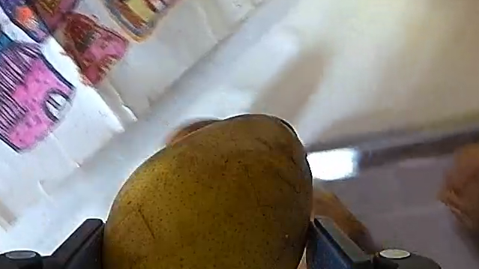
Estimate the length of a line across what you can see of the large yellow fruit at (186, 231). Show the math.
Actual size ~ 5.2 cm
Edge pixels: (103, 250), (310, 205)
Size in the image = sqrt((310 - 103)**2 + (250 - 205)**2) = 212 px
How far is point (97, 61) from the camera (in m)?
0.45
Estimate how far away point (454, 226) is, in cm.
27.8
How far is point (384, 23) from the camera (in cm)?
43.0
